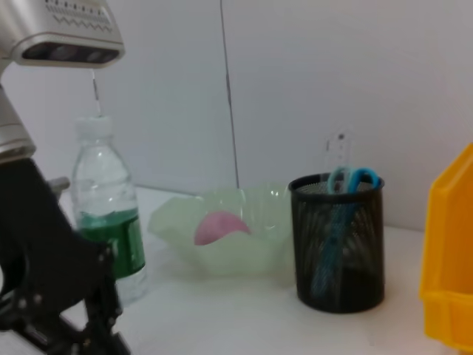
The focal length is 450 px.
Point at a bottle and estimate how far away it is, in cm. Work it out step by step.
Location: (104, 195)
Edges: (75, 216), (137, 207)
Apparent size = sqrt((137 - 75)**2 + (216 - 207)**2) = 63 px
Physical size ~ 5.6 cm
Depth = focal length * physical size / apparent size = 450 * 5.6 / 63 = 40.0 cm
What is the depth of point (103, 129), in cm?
40.9
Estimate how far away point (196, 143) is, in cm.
79.0
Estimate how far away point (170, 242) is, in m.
0.46
